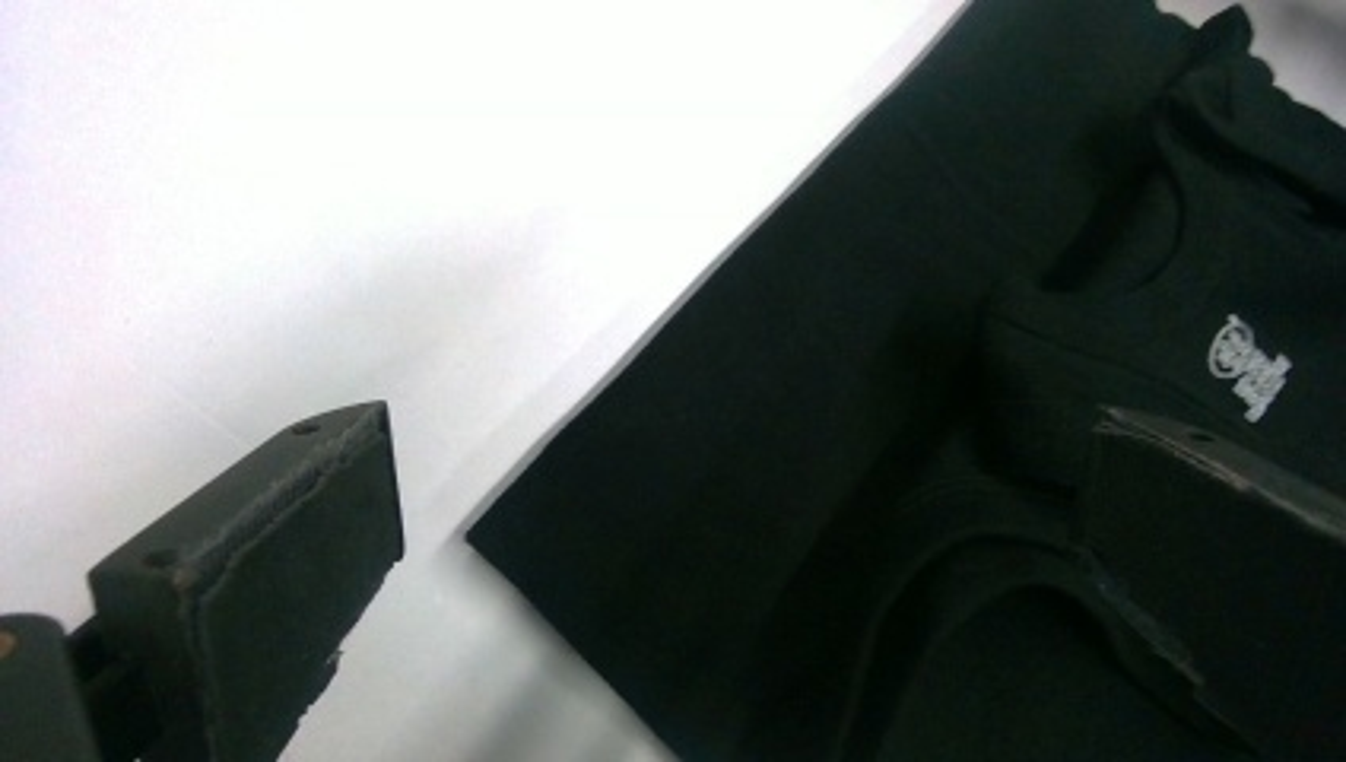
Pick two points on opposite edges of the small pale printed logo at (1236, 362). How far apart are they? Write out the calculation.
Physical size ≈ 2.4 cm
Opposite edges: (1214, 343), (1274, 395)
Apparent size = √((1274 − 1214)² + (395 − 343)²) = 79 px
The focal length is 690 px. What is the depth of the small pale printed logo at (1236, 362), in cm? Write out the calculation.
Depth = focal length × physical size ÷ apparent size = 690 × 2.4 ÷ 79 = 21.0 cm
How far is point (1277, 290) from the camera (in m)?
0.214
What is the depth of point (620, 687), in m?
0.143
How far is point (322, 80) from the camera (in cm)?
19.2
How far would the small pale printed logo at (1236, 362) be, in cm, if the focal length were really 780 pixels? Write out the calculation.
Depth = focal length × physical size ÷ apparent size = 780 × 2.4 ÷ 79 = 23.7 cm
